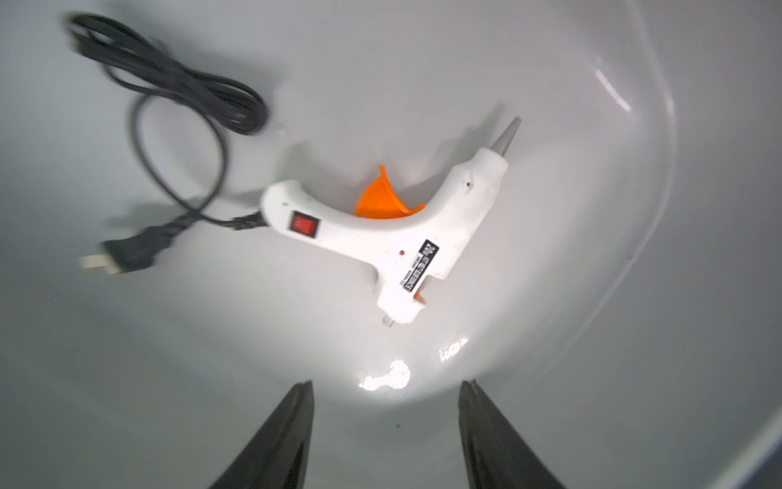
Q1. Tell me the gap between the fingertips and the white glue gun.
A1. approx 77 millimeters

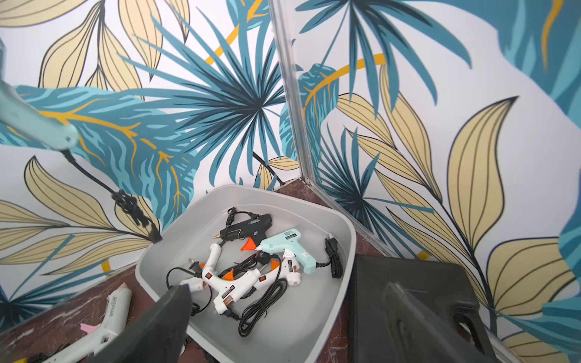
Q2. Tell me the gap between the fingertips and the mint glue gun.
A2. approx 400 millimeters

